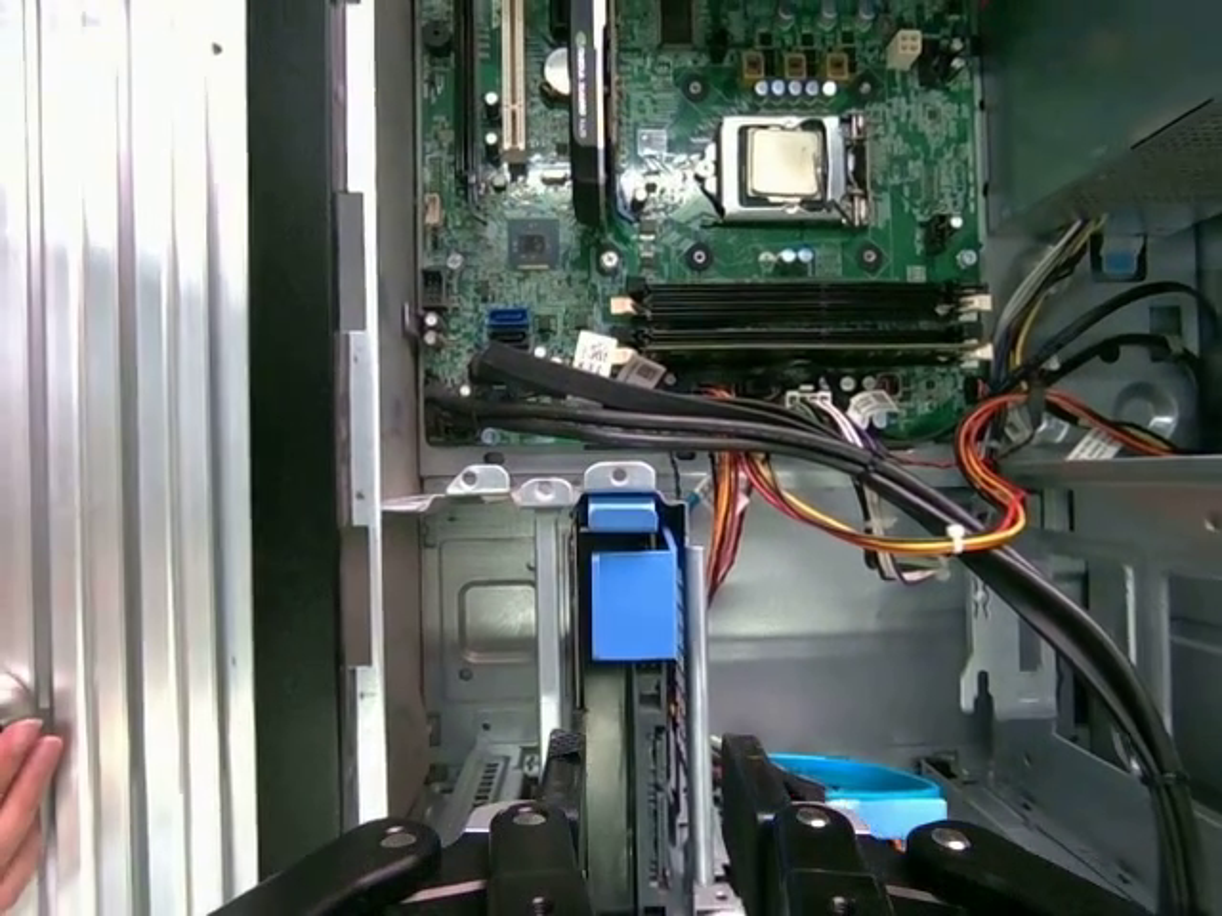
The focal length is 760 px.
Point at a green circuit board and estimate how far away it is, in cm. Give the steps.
Position in the image: (676, 90)
Endpoints: (422, 193), (976, 193)
Apparent span = 976 - 422 = 554 px
Real span ~ 24.2 cm
Depth = focal length * real span / apparent span = 760 * 24.2 / 554 = 33.2 cm
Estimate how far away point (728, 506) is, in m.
0.27
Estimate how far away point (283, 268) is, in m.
0.16
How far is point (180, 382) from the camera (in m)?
0.34
